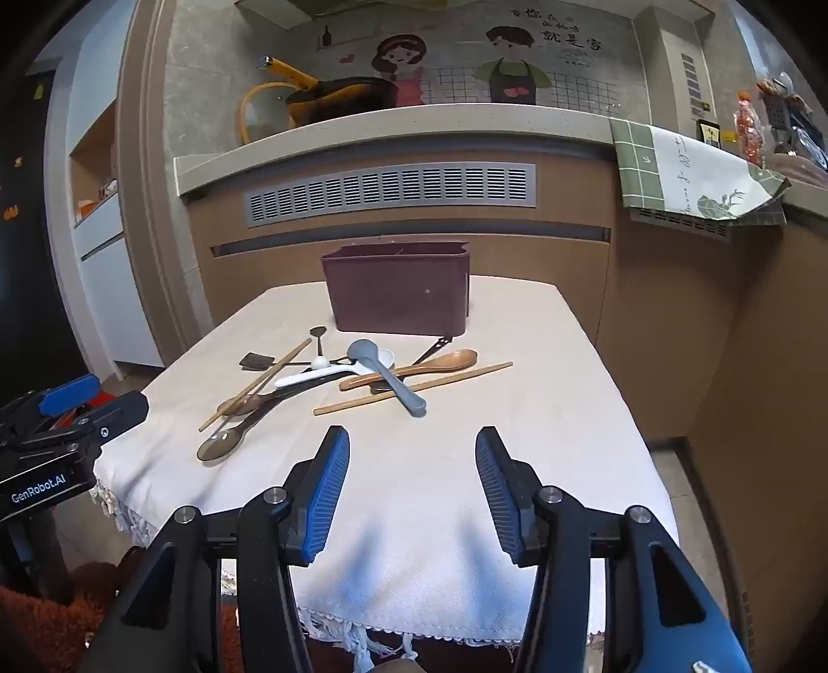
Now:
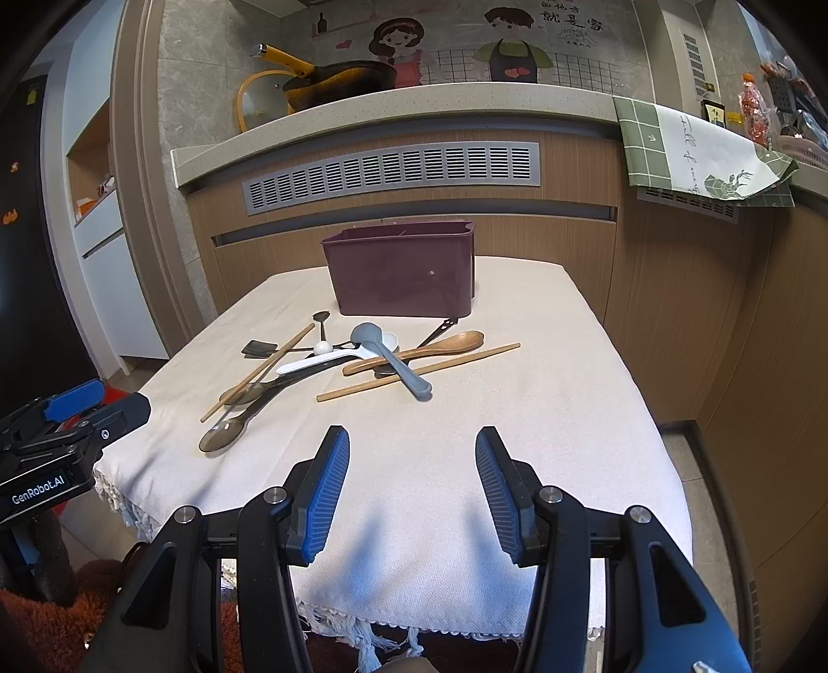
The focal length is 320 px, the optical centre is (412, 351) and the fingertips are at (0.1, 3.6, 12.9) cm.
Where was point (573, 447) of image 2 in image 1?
[565, 461]
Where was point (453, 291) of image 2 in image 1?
[448, 310]
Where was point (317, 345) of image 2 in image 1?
[314, 360]
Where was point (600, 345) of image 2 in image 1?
[591, 365]
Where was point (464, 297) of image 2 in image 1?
[459, 316]
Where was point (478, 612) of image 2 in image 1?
[471, 619]
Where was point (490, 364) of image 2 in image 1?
[483, 381]
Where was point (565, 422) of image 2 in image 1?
[558, 437]
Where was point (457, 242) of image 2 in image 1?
[453, 262]
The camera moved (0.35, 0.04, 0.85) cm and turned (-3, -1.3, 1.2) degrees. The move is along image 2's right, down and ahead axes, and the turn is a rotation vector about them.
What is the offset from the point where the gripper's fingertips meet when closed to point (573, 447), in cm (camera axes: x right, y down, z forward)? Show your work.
Match in image 1: (565, 461)
Lens distortion: too large to triangulate
Depth by eye ≈ 20.2 cm
Right of the camera ≈ 11.6 cm
Down from the camera ≈ 6.9 cm
From the fingertips = (right, down, depth) - fingertips = (11.6, 6.9, 20.2) - (0.1, 3.6, 12.9) = (11.5, 3.3, 7.3) cm
Would closing now pinch that exact spot? no
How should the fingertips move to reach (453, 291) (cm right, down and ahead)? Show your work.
Match in image 1: (448, 310)
Lens distortion: small
Corrected for the turn = (448, 310) rotated by (3, 1.3, -1.2) degrees = (455, 292)
Parallax in x = 455 - 453 = 2 px, too small to triangulate
Depth by eye ≈ 36.5 cm
Right of the camera ≈ 4.7 cm
Down from the camera ≈ -7.0 cm
From the fingertips = (right, down, depth) - fingertips = (4.7, -7.0, 36.5) - (0.1, 3.6, 12.9) = (4.6, -10.6, 23.6) cm
Would closing now pinch that exact spot? no
